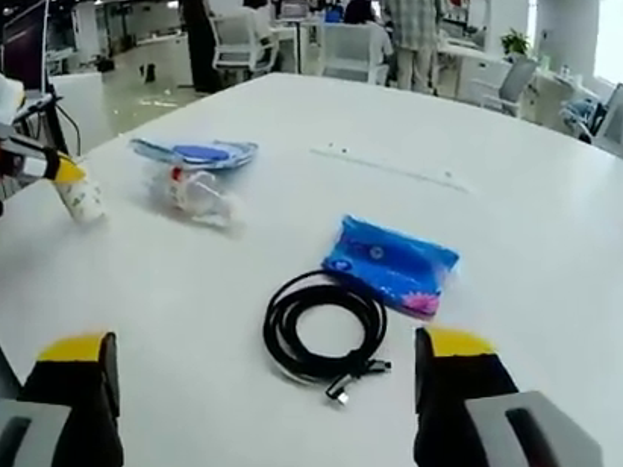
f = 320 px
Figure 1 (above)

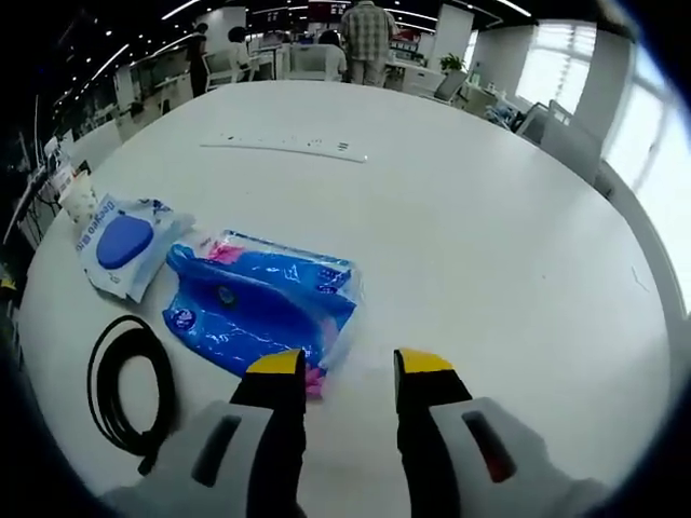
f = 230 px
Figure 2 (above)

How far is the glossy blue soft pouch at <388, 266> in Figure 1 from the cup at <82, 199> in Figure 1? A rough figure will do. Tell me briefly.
Roughly 386 millimetres in a straight line.

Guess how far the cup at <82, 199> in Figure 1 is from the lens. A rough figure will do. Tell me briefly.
Close to 343 millimetres.

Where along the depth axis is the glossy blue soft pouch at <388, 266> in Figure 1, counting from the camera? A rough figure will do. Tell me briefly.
It's 320 millimetres away.

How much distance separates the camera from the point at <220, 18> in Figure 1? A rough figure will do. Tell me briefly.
I'd say 2444 millimetres.

